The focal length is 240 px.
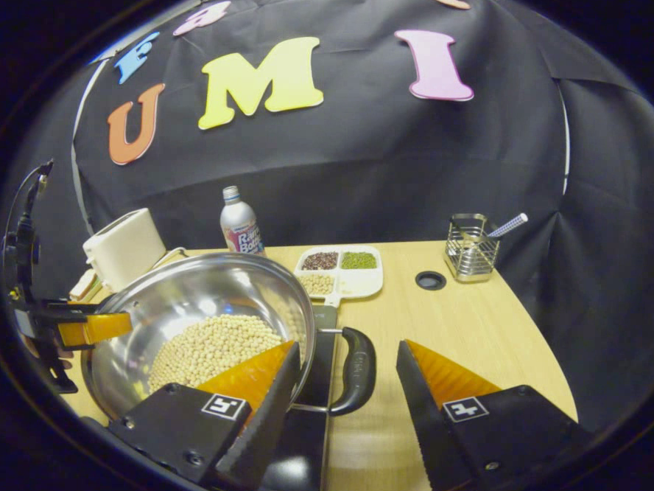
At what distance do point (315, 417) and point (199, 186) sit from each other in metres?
0.727

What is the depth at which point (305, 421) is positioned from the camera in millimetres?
151

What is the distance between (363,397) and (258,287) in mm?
199

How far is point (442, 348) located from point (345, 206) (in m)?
0.475

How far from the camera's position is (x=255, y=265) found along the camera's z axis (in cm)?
27.3

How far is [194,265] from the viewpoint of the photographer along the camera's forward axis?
0.291 metres

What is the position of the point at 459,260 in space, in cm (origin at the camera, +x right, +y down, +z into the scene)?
(21.8, 2.7, 34.8)

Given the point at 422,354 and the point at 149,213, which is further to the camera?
the point at 149,213

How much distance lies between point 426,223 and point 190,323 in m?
0.605

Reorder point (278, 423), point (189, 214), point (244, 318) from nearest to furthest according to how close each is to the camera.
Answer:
point (278, 423) < point (244, 318) < point (189, 214)

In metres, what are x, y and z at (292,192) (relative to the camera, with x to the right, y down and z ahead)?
(-0.097, -0.165, 0.628)

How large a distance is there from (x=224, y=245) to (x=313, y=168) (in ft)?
1.328

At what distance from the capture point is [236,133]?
562mm

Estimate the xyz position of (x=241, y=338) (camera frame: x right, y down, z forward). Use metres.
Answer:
(-0.099, 0.117, 0.237)

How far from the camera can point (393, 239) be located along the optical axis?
654 mm

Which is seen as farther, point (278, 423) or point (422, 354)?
point (422, 354)

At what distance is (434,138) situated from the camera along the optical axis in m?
0.496

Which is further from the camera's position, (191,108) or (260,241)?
(191,108)

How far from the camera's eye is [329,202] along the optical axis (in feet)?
2.062

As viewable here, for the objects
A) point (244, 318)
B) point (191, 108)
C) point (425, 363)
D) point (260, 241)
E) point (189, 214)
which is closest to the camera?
point (425, 363)

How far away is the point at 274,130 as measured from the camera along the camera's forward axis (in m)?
0.553

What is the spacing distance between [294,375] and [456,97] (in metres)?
0.684

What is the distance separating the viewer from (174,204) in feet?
2.206
